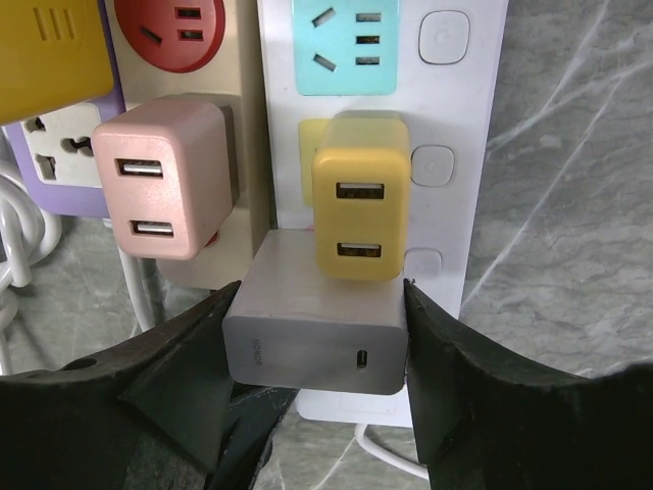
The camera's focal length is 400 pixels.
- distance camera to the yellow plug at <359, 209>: 10.8 cm
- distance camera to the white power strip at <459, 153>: 14.1 cm
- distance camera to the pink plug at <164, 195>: 10.9 cm
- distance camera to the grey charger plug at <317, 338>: 11.8 cm
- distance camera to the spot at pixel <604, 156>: 16.5 cm
